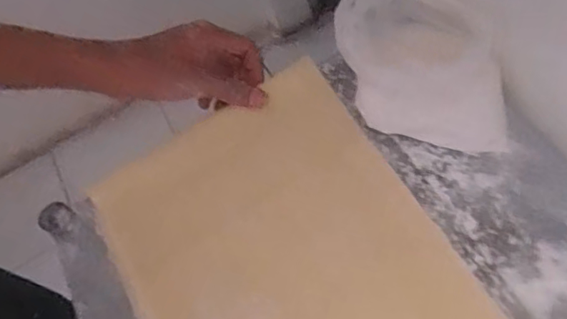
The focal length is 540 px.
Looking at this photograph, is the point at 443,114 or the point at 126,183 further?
the point at 126,183

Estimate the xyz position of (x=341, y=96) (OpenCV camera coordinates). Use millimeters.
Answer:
(56, -60, 512)

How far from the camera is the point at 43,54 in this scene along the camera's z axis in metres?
0.462

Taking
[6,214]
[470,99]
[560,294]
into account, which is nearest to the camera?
[560,294]

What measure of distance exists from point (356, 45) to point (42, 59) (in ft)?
0.796

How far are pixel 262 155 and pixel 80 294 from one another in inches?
6.87

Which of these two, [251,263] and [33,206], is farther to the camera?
[33,206]

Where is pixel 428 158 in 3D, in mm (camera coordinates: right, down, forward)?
(127, 0, 457)

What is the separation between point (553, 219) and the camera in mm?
398

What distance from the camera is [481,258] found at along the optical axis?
40.7 cm

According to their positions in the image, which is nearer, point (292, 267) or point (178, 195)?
point (292, 267)

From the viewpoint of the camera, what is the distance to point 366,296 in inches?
16.52

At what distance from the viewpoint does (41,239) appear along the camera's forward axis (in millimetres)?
1444

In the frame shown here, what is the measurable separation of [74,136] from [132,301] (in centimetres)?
111.1

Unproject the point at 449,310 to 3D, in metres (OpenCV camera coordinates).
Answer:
(0.125, 0.114, 0.398)

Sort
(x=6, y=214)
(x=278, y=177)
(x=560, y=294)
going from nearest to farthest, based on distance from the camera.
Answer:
(x=560, y=294), (x=278, y=177), (x=6, y=214)

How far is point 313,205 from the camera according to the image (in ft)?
1.517

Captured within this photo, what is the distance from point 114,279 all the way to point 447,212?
0.272 metres

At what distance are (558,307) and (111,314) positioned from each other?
34.1 centimetres

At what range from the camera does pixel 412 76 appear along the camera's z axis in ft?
1.368

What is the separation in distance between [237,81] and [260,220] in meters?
0.126

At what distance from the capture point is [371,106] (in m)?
0.451

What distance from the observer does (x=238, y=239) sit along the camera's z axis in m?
0.467
